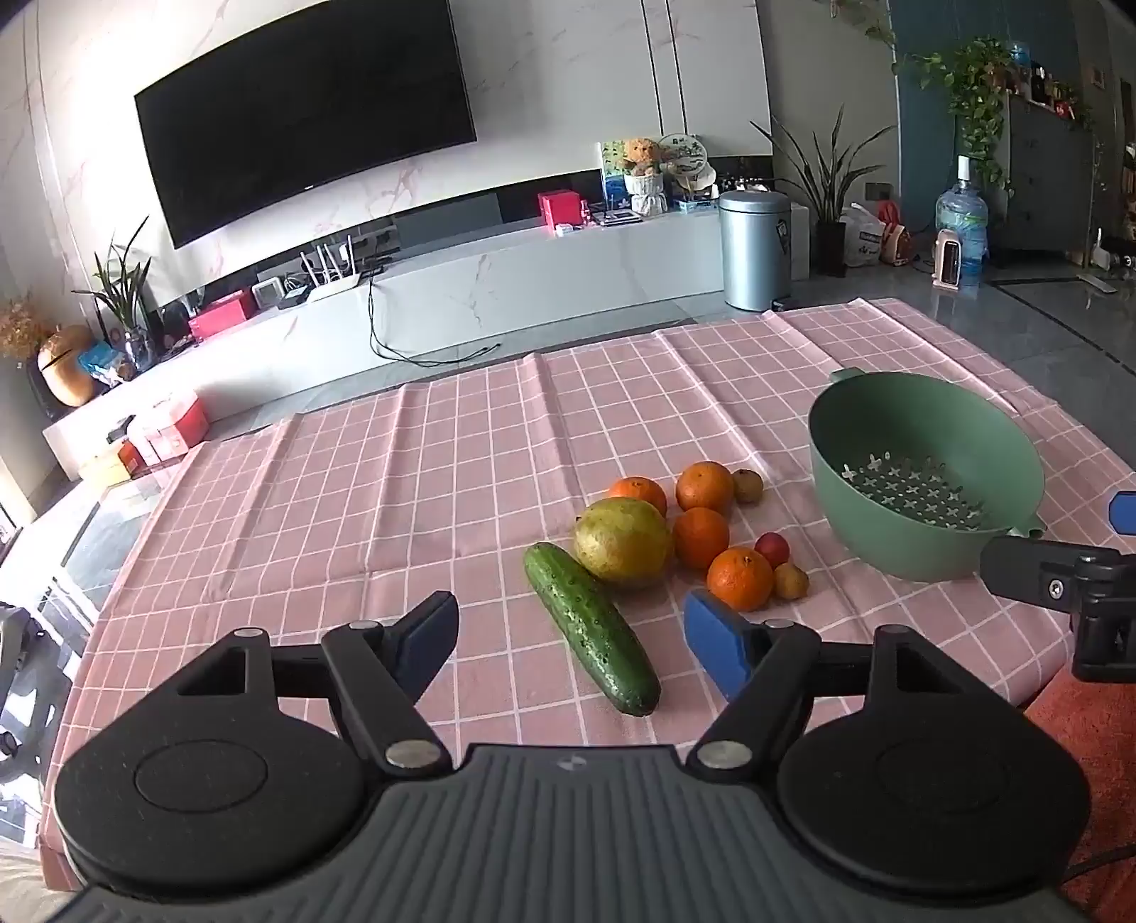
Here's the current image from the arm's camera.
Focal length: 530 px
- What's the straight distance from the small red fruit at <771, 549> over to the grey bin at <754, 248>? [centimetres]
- 150.0 cm.
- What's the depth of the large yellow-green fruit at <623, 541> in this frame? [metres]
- 0.337 m.
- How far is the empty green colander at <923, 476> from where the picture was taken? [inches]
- 15.4 in.
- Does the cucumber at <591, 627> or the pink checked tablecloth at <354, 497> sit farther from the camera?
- The pink checked tablecloth.
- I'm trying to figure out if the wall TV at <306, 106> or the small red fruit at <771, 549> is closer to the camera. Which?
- The small red fruit.
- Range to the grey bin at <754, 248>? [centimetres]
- 153.9 cm.
